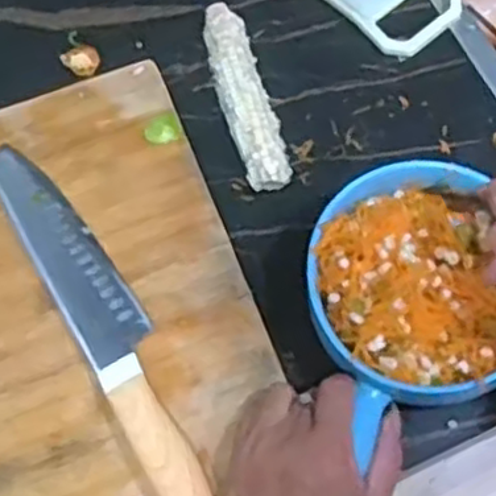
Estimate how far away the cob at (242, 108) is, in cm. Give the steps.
Endpoints: (210, 4), (277, 189)
True size ≈ 14.8 cm
Size in pixels = √((277 - 210)² + (189 - 4)²) = 197 px
Focal length ≈ 840 px
Distance = focal length · true size / size in pixels = 840 · 14.8 / 197 = 63.1 cm
